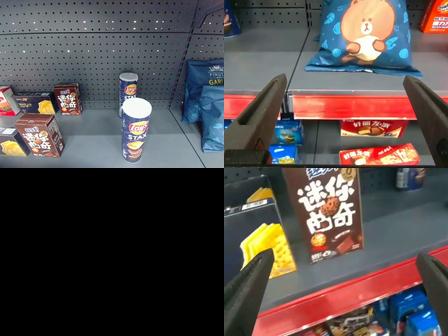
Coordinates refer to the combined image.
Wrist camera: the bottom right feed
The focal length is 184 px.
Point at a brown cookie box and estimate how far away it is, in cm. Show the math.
Pixel: (327, 211)
Endpoints: (296, 213), (361, 209)
Size in pixels = √((361 − 296)² + (213 − 209)²) = 65 px
True size ≈ 9.0 cm
Depth = focal length × true size ÷ size in pixels = 184 × 9.0 ÷ 65 = 25.5 cm
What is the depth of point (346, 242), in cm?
27.9
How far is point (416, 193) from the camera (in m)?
0.46
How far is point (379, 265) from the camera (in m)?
0.26
